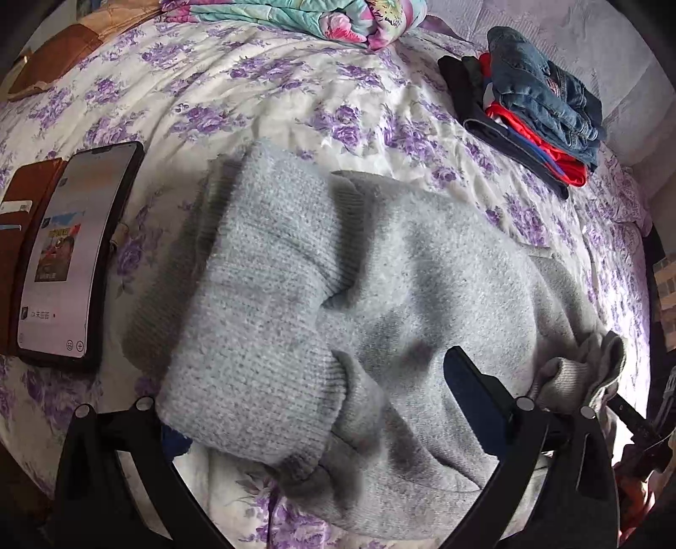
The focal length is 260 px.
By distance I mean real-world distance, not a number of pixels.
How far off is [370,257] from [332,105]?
16.1 cm

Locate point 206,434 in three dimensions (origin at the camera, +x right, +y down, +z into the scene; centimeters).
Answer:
(-3.4, 4.2, 5.3)

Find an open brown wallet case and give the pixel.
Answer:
[16, 220]

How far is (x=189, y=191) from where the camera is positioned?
11.7cm

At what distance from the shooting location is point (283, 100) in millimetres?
161

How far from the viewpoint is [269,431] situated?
0.061 meters

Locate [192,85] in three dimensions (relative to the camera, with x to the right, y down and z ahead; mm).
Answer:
(-124, -166, 152)

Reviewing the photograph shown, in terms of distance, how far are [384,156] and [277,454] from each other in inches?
7.53

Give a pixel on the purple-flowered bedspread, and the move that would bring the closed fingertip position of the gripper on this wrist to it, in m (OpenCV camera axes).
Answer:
(295, 97), offset (-0.031, -0.174, 0.035)

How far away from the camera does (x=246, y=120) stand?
14.7 cm

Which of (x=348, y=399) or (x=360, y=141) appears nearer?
(x=348, y=399)

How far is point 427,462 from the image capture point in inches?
2.99

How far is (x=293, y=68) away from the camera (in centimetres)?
18.2

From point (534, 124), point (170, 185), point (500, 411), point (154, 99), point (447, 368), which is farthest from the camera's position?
point (534, 124)

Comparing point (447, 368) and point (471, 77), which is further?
point (471, 77)

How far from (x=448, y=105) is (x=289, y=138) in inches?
9.78

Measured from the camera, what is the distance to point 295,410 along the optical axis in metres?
0.065

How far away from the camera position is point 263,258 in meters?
0.069
